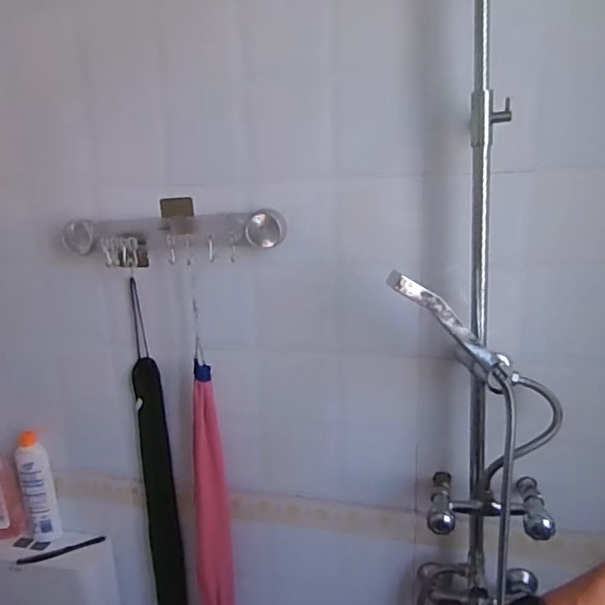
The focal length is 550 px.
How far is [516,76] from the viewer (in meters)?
0.84

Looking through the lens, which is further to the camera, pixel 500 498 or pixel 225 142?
pixel 225 142

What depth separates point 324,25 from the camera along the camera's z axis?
902 millimetres

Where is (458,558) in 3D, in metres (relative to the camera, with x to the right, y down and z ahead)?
(0.276, 0.454, 0.961)

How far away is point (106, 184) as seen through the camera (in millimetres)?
1001

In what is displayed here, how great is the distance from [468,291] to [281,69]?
0.47 meters

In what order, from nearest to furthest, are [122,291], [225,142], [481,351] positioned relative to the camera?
[481,351] < [225,142] < [122,291]

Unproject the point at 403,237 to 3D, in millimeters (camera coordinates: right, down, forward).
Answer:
(166, -105, 924)

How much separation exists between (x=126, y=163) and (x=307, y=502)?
70.9 cm

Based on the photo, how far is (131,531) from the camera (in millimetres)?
1211

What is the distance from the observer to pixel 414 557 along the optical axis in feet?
3.34

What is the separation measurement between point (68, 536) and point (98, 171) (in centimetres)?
78.1

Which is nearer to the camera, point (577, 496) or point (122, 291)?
point (577, 496)

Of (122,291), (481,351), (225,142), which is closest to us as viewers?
(481,351)

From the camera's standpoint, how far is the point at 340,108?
36.10 inches

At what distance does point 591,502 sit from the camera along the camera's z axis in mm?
867

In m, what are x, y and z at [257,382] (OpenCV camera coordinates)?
(-0.083, 0.148, 1.012)

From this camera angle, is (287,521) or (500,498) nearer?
(500,498)

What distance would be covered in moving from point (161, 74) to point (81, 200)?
281mm

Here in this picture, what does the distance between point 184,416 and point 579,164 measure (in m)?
0.80

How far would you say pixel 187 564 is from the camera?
1.14 meters

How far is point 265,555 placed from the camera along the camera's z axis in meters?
1.09

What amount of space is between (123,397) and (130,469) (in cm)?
17.7
